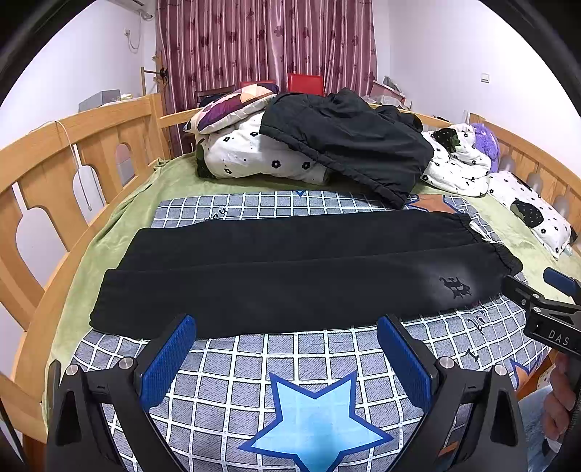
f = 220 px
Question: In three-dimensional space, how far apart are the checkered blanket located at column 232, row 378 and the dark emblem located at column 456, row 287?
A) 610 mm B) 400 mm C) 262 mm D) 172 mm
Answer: B

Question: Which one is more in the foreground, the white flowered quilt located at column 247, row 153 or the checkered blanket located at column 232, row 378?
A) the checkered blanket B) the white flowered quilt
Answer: A

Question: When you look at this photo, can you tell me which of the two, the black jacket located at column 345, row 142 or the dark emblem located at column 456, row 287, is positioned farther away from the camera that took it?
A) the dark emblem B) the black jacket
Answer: B

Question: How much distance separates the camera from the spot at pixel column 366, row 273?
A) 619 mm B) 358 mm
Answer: B

